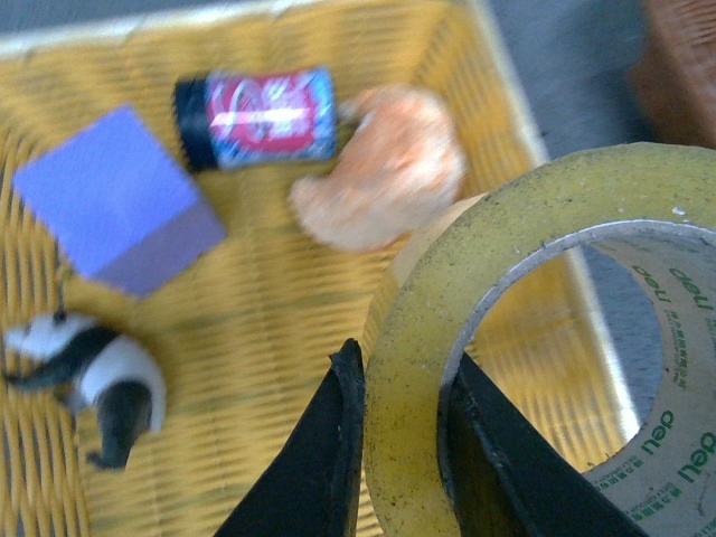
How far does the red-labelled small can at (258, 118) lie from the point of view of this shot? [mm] That's 218 mm.
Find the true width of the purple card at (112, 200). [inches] It's about 2.3 in across.
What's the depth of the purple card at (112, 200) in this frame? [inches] Close to 7.2 in.
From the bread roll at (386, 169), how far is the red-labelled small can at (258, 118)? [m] About 0.068 m.
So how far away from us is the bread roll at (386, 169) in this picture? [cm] About 20.8 cm from the camera.
